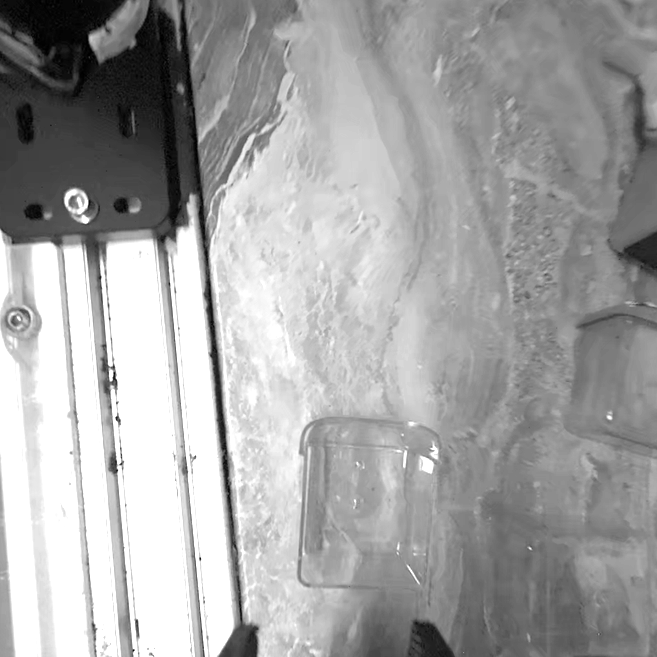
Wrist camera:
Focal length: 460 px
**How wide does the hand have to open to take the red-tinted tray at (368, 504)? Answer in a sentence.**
I'd put it at 6.0 cm.

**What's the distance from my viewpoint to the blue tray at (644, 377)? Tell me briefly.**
Close to 19.9 cm.

